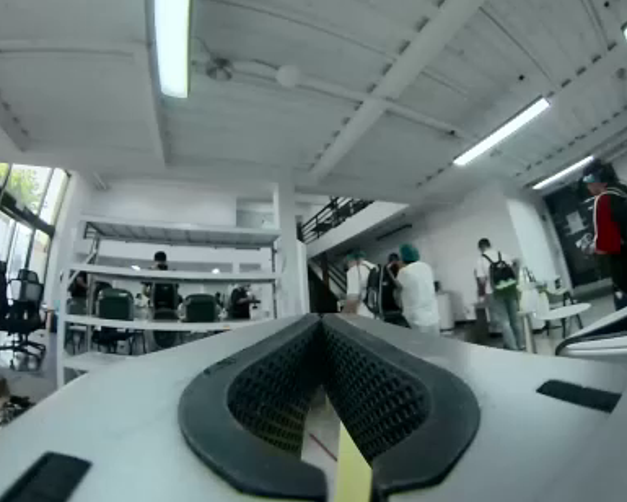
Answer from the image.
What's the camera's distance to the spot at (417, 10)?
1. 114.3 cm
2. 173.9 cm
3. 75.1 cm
1
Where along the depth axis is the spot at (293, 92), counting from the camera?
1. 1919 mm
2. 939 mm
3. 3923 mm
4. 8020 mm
1
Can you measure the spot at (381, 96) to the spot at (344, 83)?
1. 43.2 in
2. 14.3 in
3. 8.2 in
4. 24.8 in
2
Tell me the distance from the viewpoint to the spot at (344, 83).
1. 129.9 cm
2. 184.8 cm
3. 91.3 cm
2
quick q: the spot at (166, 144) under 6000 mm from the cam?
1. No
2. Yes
2
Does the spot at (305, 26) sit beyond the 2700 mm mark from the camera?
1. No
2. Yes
1
